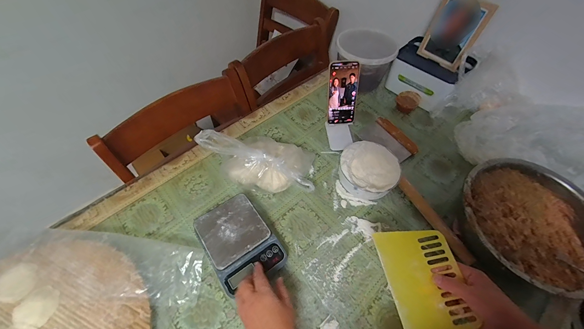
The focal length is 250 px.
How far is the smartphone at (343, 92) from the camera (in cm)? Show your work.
Edges: (344, 60), (342, 124)
True span across the line of sight ≈ 16.3 cm
Apparent span = sqrt((344 - 342)^2 + (124 - 60)^2) = 64 px
Distance from the camera = focal length * true span / apparent span = 250 * 16.3 / 64 = 63.7 cm
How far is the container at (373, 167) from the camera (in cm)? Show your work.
Edges: (338, 172), (401, 171)
True span across the line of sight ≈ 15.3 cm
Apparent span = sqrt((401 - 338)^2 + (172 - 171)^2) = 63 px
Distance from the camera = focal length * true span / apparent span = 250 * 15.3 / 63 = 60.7 cm
